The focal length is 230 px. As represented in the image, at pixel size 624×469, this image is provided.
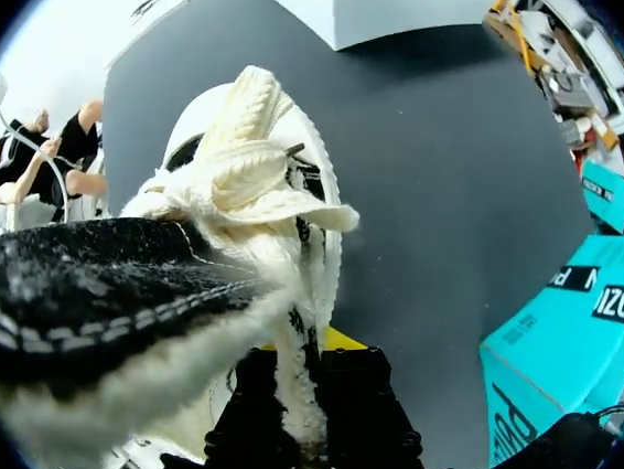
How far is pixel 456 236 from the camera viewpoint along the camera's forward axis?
0.198 meters

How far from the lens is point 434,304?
0.201 metres

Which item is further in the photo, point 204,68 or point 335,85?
point 204,68

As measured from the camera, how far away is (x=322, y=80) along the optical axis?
0.215 m

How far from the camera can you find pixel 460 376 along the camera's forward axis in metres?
0.194

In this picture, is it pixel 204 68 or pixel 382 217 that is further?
pixel 204 68

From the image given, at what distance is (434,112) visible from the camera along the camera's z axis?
200mm

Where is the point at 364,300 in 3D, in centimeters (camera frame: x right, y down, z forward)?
(4.9, 6.2, 21.0)

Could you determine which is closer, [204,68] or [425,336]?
[425,336]

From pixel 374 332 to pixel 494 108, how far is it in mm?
301

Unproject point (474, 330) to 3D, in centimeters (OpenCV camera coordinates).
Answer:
(17.8, 10.3, 19.3)

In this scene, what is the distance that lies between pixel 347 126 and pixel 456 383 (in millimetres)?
314

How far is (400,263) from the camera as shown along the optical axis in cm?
20.6

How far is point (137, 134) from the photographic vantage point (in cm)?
24.9

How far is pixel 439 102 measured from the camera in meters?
0.199

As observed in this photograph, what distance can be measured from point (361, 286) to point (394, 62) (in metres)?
0.255

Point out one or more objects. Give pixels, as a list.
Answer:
- tongue (99, 274)

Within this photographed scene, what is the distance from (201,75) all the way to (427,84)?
285mm
